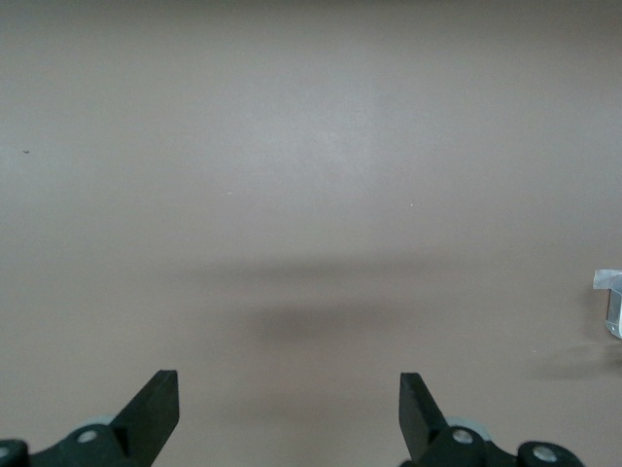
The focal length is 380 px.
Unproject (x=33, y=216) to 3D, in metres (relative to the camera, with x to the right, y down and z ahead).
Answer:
(-0.429, -0.032, 0.570)

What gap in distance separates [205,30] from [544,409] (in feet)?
2.550

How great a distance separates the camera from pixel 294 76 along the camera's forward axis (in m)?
0.540

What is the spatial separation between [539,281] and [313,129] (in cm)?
41.4

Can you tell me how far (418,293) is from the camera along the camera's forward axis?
0.578 m

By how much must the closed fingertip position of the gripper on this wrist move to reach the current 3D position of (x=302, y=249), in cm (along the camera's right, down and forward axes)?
(-0.7, -4.4, 40.7)

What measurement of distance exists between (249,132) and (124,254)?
0.266 m

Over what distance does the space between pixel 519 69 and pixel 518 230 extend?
0.759 ft

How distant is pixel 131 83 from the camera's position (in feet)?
1.784

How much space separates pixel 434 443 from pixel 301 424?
56.2 centimetres

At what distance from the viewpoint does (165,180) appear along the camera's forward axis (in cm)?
56.1

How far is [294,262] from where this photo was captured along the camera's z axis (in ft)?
1.883

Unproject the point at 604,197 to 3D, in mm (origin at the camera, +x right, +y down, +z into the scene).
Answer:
(432, -59, 556)

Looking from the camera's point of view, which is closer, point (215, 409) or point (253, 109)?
point (253, 109)

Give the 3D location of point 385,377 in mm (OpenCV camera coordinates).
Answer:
(113, 222, 595)

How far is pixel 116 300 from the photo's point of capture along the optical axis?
0.585 meters

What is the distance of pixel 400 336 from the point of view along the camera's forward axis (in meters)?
0.586

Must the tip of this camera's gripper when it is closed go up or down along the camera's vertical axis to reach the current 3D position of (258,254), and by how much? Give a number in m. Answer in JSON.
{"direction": "up", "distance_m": 0.037}

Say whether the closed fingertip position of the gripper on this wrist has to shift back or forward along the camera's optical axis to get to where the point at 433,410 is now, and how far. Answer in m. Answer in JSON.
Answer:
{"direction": "back", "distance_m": 0.045}

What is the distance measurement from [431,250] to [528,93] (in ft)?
0.864

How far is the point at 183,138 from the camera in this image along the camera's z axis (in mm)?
553

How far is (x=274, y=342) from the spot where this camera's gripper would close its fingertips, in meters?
0.441

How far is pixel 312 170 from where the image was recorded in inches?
21.91

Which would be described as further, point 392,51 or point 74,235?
point 74,235

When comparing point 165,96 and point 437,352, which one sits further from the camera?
point 437,352
